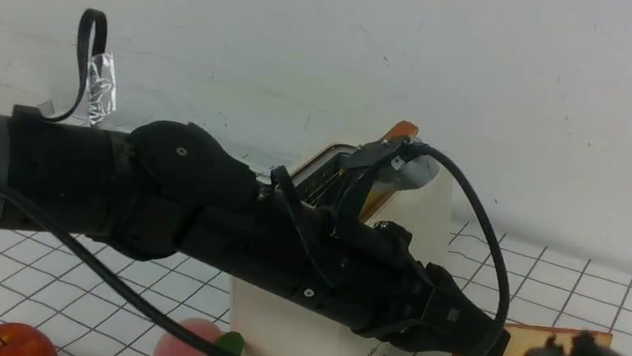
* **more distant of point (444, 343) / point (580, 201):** Point (580, 201)
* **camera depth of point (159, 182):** 15.4 inches
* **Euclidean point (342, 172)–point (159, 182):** 6.6 inches
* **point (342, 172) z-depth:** 20.5 inches
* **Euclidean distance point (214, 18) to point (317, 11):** 6.5 inches
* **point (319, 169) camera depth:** 23.2 inches
